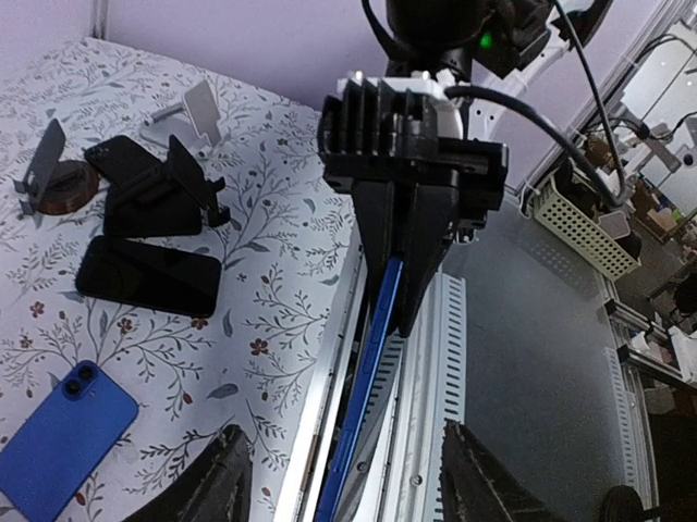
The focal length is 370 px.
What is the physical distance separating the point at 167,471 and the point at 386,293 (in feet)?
0.769

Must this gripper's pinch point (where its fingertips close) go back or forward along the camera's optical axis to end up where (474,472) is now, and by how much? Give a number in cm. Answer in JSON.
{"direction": "back", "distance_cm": 2.5}

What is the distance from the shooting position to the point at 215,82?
60.7 cm

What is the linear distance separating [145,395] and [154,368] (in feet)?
0.088

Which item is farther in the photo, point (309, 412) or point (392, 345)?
point (309, 412)

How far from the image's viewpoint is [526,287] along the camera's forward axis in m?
0.557

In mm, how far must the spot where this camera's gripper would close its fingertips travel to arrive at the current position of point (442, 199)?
118

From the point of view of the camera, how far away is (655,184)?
344.9cm

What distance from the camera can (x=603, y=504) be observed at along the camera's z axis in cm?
33.8

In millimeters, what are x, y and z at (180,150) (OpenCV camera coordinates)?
(-173, -111, 354)

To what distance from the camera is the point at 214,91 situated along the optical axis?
1.920ft

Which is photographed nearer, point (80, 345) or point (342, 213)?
point (80, 345)

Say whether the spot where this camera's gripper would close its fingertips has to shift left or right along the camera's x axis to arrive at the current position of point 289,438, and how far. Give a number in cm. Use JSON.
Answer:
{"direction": "left", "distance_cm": 4.9}

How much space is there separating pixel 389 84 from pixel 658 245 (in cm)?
528.3

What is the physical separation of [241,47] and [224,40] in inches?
1.50

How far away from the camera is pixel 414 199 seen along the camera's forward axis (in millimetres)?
175

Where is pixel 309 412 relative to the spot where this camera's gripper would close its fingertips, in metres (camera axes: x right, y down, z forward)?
(-0.033, 0.092, 0.226)

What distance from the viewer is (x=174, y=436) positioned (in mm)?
261

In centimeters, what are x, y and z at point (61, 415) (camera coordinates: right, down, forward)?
(-23.2, 13.1, 22.3)

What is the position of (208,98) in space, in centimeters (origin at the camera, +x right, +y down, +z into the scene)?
(-18.3, -21.2, 44.6)

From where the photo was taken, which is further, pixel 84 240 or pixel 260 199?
pixel 260 199

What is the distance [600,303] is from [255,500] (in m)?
0.708

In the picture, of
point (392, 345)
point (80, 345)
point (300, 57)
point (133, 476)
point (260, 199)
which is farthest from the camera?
point (300, 57)

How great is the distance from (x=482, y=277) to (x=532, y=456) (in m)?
0.266

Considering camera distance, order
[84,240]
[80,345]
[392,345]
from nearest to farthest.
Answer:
[392,345] < [80,345] < [84,240]

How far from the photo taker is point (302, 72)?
64.7 centimetres

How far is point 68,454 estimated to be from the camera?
8.20 inches
